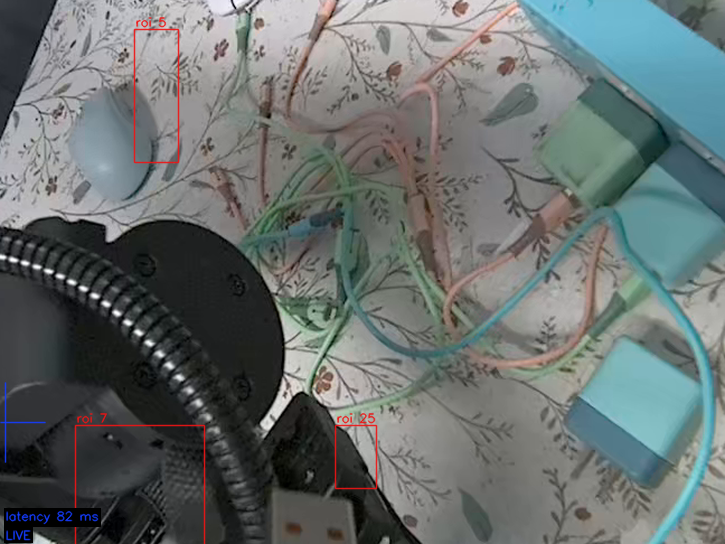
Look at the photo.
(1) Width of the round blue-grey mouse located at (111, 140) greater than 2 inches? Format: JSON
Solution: {"result": true}
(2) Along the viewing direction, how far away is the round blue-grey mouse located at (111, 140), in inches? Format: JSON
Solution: {"result_in": 23.4}
